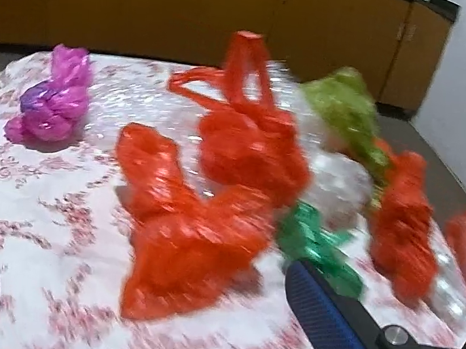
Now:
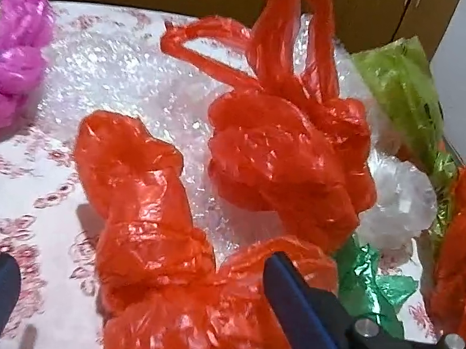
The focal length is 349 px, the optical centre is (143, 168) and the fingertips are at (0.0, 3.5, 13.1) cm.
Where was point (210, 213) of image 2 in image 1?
[199, 186]
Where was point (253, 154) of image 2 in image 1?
[222, 146]
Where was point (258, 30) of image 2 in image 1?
[226, 74]
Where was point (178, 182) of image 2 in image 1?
[177, 160]
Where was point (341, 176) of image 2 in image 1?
[278, 156]
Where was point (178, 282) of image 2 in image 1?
[177, 210]
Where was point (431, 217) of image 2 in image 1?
[365, 193]
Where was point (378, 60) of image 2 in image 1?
[322, 87]
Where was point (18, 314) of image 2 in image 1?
[79, 244]
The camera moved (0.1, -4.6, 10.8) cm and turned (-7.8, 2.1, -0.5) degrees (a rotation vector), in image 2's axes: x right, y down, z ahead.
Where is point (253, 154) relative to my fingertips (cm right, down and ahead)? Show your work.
In image 1: (222, 146)
Lens distortion: small
With the camera's turn undone = (222, 146) rotated by (7.8, -2.1, 0.5) degrees = (210, 99)
Disparity in y = 99 - 154 = -55 px
Pixels from centre = 99 - 168 = -69 px
Depth = (focal length * move down - pixels from centre * move ahead) / disparity = (349 * (-4.6) - (-69) * 10.8) / (-55) = (-1605.4 - (-745.2)) / (-55) = -860.2 / (-55) = 15.6 cm
Right of the camera: about 5.1 cm
Down from the camera: about -0.6 cm
Offset = (right, down, depth) - fingertips = (5.1, -0.6, 15.6) - (0.0, 3.5, 13.1) = (5.1, -4.1, 2.5) cm
Between the fingers? no
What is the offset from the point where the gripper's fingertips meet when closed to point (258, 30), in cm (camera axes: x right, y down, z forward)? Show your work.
In image 1: (226, 74)
Lens distortion: too large to triangulate
Depth by eye: about 15.5 cm
Right of the camera: about 5.6 cm
Down from the camera: about -6.8 cm
Offset = (right, down, depth) - fingertips = (5.6, -6.8, 15.5) - (0.0, 3.5, 13.1) = (5.6, -10.3, 2.4) cm
Between the fingers? no
